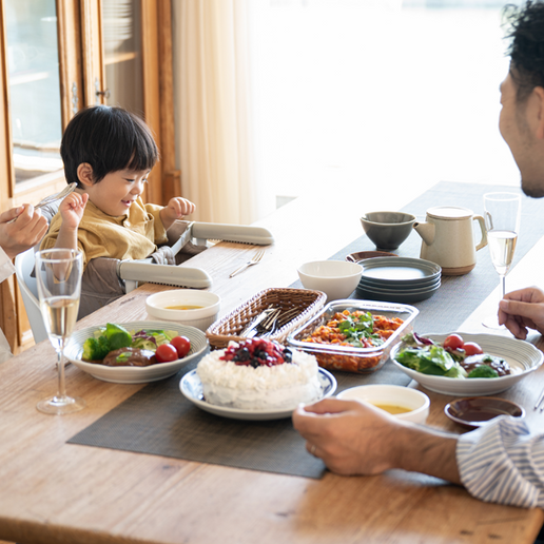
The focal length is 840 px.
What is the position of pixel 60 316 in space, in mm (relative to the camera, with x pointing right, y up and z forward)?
(-299, -63, 1205)

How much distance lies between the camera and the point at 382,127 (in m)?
4.15

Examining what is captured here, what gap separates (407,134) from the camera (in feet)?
13.5

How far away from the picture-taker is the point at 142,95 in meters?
3.97

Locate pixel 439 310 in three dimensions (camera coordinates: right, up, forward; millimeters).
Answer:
(333, -77, 1667)

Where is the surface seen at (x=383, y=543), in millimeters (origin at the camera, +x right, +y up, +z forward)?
(121, -296, 915)

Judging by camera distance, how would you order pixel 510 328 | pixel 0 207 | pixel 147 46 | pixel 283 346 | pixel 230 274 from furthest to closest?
1. pixel 147 46
2. pixel 0 207
3. pixel 230 274
4. pixel 510 328
5. pixel 283 346

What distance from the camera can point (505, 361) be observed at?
4.48 feet

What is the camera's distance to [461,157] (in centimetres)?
406

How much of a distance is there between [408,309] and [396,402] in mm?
370

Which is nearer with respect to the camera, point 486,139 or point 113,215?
point 113,215

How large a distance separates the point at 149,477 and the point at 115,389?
292 millimetres

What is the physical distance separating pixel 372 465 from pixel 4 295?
226cm

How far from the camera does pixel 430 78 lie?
402 cm

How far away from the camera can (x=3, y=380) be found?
54.3 inches

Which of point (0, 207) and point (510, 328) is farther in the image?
point (0, 207)

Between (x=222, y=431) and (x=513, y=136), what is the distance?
2.01ft

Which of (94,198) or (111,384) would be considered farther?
(94,198)

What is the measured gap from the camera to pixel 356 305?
61.4 inches

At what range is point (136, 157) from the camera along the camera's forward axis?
6.91ft

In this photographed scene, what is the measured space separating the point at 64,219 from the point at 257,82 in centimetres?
252

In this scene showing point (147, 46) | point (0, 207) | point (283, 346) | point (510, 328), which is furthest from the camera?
point (147, 46)

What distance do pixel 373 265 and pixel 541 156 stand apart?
666 millimetres
